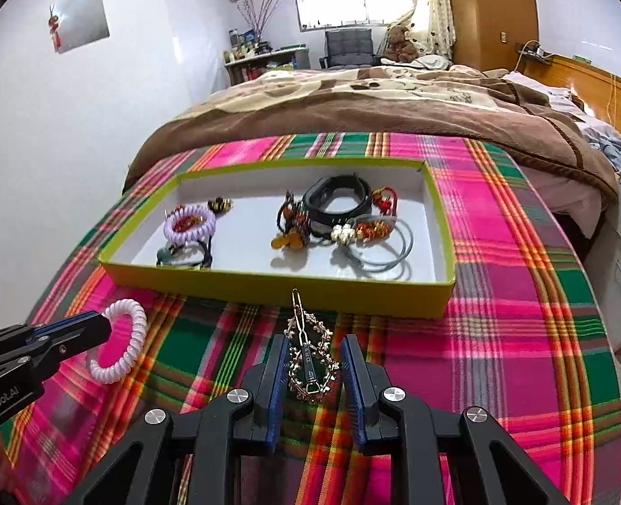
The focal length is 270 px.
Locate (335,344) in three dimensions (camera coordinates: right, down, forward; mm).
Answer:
(14, 52, 148)

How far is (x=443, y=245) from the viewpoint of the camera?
160mm

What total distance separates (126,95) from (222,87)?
46.20 inches

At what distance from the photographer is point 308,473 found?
97mm

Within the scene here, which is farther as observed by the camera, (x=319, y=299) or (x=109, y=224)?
(x=109, y=224)

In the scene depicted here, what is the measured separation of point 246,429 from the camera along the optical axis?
0.064 m

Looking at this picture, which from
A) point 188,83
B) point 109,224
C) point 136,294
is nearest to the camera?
point 136,294

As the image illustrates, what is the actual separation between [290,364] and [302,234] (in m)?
0.099

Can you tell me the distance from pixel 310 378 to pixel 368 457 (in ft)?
0.162

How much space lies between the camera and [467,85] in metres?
0.868

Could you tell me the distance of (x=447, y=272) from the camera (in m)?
0.142

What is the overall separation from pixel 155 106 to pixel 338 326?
6.643 feet

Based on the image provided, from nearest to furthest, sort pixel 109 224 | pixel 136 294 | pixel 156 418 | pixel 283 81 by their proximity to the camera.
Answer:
1. pixel 156 418
2. pixel 136 294
3. pixel 109 224
4. pixel 283 81

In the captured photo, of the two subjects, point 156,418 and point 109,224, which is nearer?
point 156,418

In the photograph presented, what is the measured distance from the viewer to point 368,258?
0.190 m

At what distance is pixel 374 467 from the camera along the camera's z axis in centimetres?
9.4

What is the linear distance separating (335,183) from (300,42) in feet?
9.525

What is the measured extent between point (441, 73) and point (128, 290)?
1.482 m

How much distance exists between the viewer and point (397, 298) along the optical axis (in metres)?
0.141

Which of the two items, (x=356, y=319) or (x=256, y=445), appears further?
(x=356, y=319)

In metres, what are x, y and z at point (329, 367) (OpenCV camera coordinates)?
(0.009, 0.053, 0.119)

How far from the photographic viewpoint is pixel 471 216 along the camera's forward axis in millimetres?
213

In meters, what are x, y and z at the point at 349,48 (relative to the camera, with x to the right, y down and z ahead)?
(0.371, -1.992, 2.097)
